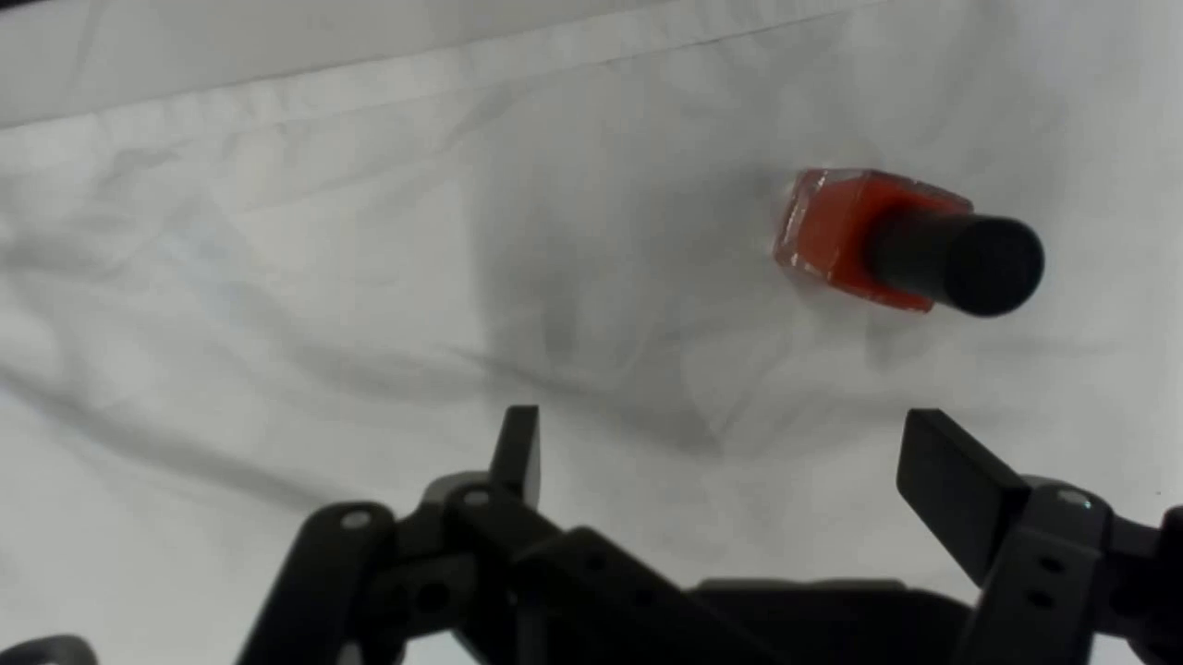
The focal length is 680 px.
Question: Is the red nail polish bottle to the left or right of the white cloth @ x=347, y=255 in the image?
Answer: Right.

Question: With the camera as the reference point, is the white cloth @ x=347, y=255 closer or farther than the black cap @ x=963, y=259?
Answer: Farther.

Question: Imagine someone sliding the black cap @ x=963, y=259 over to the white cloth @ x=347, y=255. Right or left, in the image?
Answer: Left.

Question: Is the width of the black cap @ x=963, y=259 smaller than 30 mm? Yes or no?
Answer: Yes.

